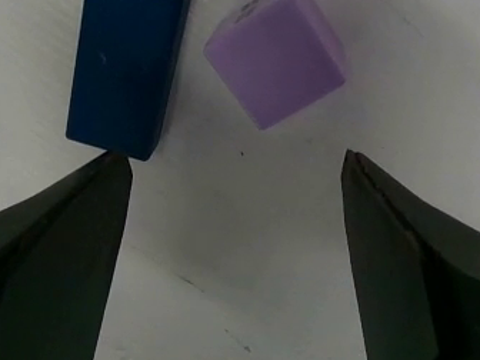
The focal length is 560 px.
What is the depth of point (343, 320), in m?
0.225
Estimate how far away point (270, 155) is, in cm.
19.8
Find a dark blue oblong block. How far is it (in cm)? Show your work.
Pixel: (130, 59)
Opposite edges: (78, 51), (176, 72)
Apparent size = √((176 − 78)² + (72 − 51)²) = 100 px
Actual size ≈ 3.1 cm
Distance from the camera = focal length × actual size / apparent size = 560 × 3.1 / 100 = 17.4 cm
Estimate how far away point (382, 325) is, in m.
0.104
